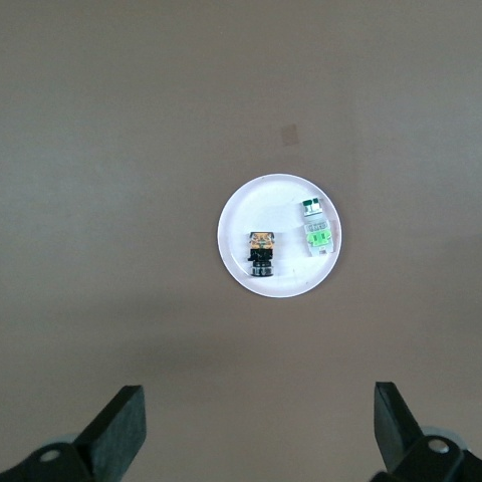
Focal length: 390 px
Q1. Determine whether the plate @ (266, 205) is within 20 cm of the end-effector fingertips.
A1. no

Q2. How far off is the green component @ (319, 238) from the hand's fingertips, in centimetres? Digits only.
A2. 41.2

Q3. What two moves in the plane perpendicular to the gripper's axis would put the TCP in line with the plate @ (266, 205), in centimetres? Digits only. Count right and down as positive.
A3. -2.0, -8.5

